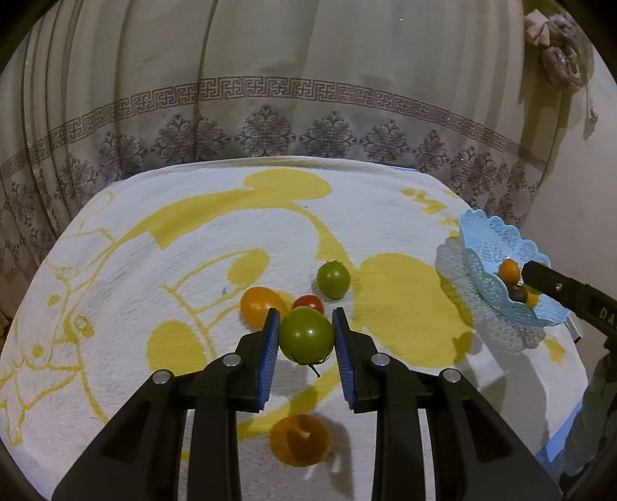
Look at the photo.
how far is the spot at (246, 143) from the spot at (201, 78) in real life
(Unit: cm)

19.2 cm.

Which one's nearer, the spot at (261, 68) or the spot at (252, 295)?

The spot at (252, 295).

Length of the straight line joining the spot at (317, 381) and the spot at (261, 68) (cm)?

53.6 cm.

